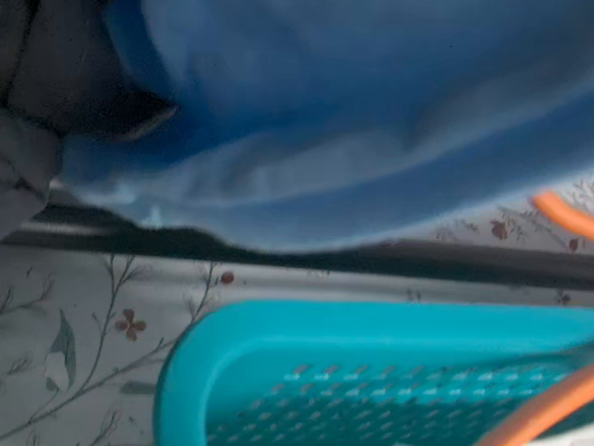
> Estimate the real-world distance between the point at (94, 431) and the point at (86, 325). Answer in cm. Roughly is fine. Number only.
4
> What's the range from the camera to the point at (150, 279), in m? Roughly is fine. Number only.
0.25
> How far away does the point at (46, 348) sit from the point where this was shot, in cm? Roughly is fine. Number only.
21
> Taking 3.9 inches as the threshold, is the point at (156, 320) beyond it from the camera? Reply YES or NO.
YES
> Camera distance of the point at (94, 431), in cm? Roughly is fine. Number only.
21
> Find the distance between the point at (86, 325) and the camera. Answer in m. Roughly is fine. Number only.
0.23
